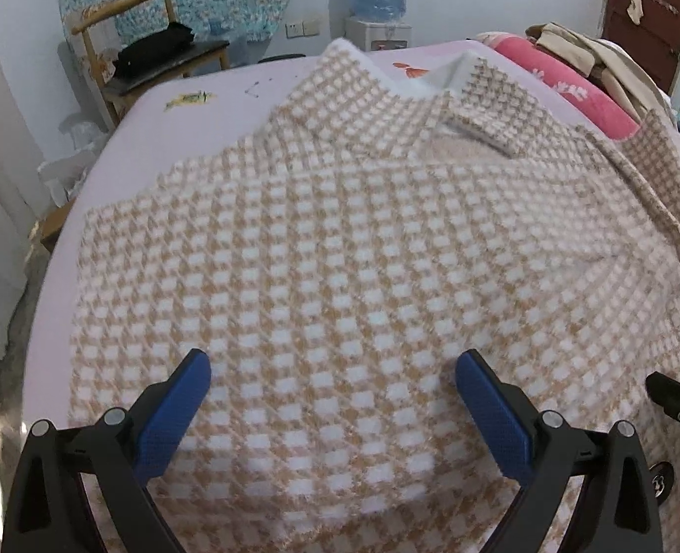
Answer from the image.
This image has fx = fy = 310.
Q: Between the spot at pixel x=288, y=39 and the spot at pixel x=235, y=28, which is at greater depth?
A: the spot at pixel x=288, y=39
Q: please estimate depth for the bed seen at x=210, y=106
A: 27.2 centimetres
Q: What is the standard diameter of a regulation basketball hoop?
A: A regulation basketball hoop has an inner diameter of 18 inches, or about 46 centimetres.
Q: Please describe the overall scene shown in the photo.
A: A checked beige-and-white garment is spread across a pale, bed-like surface, with two dark gripper fingers bearing blue pads in the foreground. Behind it are a wooden chair holding a dark item, a white unit with a water bottle on top, and some bundled fabrics at the right. The setting appears to be an indoor room with pale walls.
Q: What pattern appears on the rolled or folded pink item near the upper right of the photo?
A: The pink item bears a pattern of pale, flower-like shapes.
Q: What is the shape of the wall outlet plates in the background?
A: Roughly rectangular
